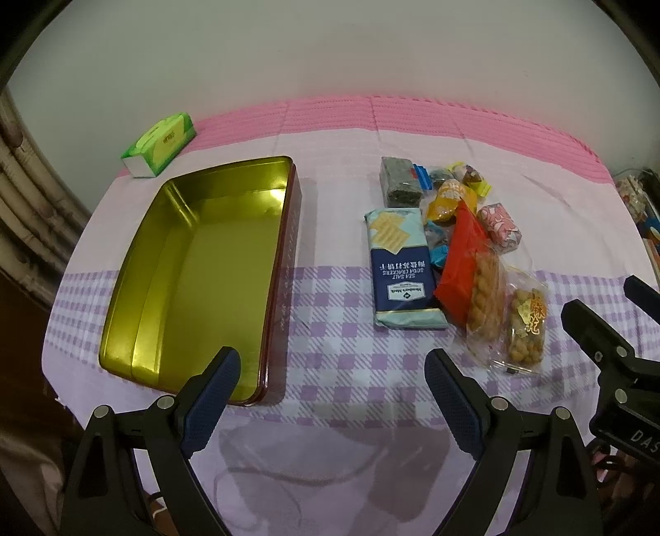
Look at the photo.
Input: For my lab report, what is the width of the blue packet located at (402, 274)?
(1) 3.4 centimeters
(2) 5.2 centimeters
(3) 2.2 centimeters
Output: (2) 5.2 centimeters
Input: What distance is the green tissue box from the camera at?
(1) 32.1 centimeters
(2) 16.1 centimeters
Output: (1) 32.1 centimeters
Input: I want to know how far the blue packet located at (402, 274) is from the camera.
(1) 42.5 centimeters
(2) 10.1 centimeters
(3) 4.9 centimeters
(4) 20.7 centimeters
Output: (4) 20.7 centimeters
